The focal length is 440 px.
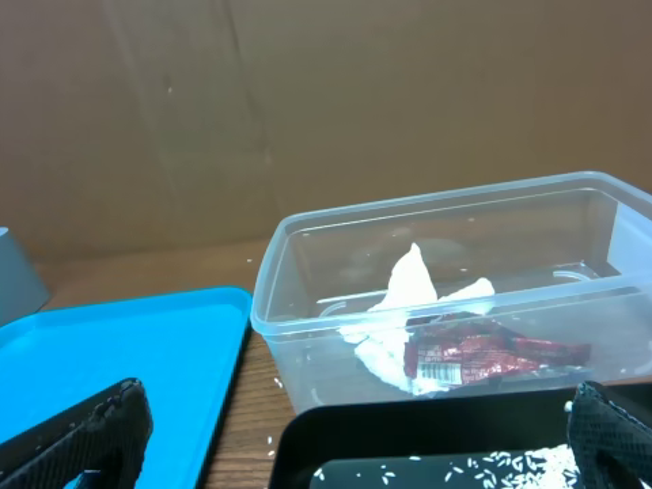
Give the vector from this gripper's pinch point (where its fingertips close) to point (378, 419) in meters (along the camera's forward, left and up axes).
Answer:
(0.184, -0.027, -0.077)

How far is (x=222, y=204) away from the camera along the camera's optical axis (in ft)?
2.117

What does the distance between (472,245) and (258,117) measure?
1.052 feet

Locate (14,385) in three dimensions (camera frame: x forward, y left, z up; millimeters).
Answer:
(443, 299, -135)

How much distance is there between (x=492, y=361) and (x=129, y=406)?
0.246 m

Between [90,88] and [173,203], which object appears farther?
[173,203]

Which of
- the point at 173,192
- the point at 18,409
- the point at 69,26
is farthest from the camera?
the point at 173,192

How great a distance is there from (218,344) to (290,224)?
0.139m

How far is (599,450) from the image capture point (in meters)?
0.080

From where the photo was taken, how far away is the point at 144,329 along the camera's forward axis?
0.492m

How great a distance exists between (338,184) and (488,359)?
378 mm

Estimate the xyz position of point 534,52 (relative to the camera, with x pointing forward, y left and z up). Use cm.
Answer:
(50.3, -24.8, 22.9)

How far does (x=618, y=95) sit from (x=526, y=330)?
1.356ft

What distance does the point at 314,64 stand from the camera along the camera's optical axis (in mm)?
540

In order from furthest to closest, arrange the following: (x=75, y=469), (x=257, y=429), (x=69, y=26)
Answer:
(x=69, y=26) → (x=257, y=429) → (x=75, y=469)

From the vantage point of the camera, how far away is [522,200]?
41.4 cm

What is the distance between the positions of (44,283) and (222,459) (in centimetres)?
48.2

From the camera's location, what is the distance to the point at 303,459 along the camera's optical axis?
28.5 centimetres

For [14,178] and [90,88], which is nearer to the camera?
[90,88]

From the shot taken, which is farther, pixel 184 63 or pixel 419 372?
pixel 184 63

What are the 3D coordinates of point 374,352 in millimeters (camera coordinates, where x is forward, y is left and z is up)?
(285, -32, -70)

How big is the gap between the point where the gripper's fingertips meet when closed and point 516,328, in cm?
21.0

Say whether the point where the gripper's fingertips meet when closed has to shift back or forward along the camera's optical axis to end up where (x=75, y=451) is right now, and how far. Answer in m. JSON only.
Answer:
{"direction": "back", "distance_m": 0.020}

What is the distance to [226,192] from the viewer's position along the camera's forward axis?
0.636m

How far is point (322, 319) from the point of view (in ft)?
0.893

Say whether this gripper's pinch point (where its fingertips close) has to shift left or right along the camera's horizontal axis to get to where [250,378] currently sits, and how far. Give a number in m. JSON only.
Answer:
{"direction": "left", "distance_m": 0.072}

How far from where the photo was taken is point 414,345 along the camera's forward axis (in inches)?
11.05
